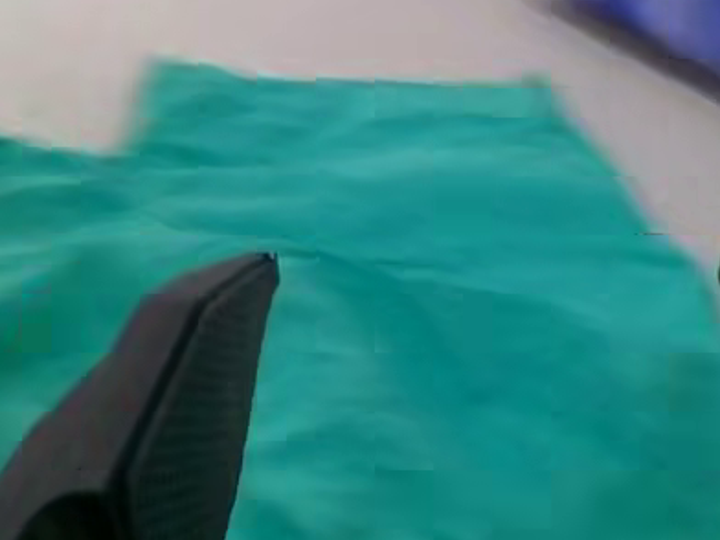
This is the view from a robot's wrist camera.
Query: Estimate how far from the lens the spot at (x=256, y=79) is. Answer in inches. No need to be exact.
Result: 16 in
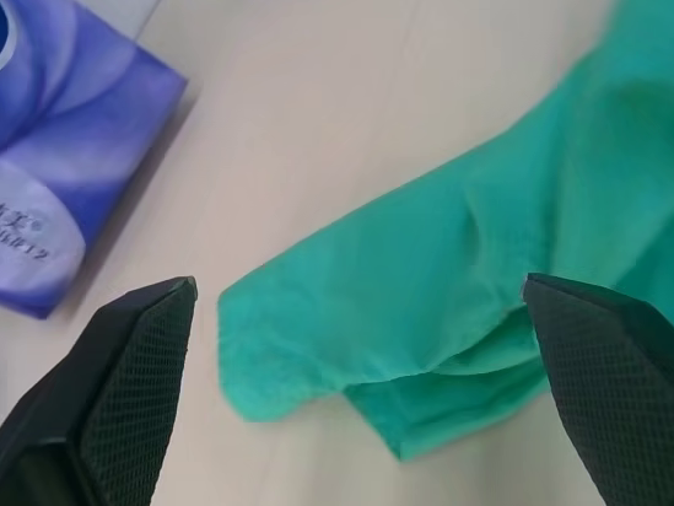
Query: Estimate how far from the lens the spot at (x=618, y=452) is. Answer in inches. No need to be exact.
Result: 3 in
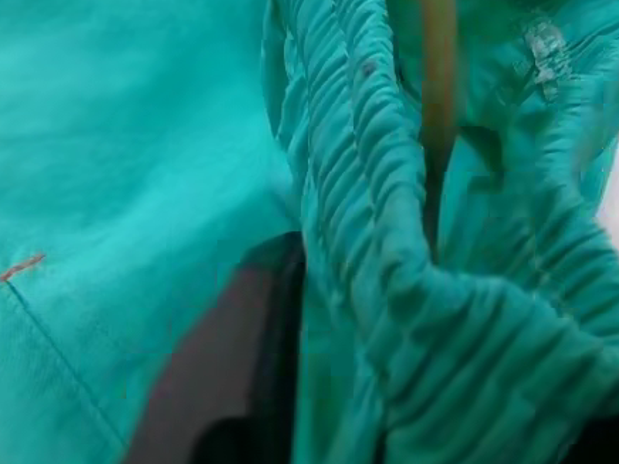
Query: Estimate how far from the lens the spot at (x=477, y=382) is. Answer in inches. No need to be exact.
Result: 2 in
